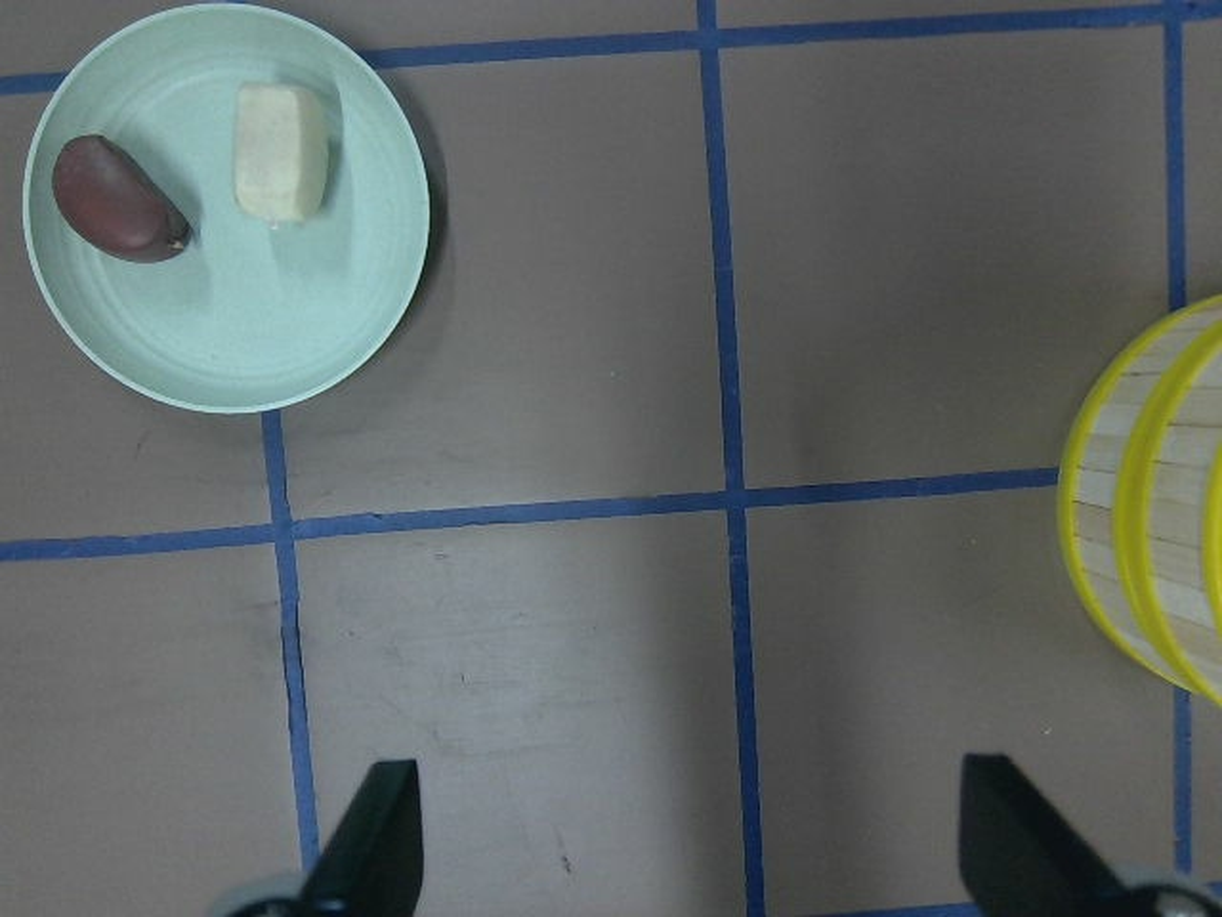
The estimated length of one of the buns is 0.063 m.
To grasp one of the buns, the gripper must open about 0.042 m.
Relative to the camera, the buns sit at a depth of 0.429 m.
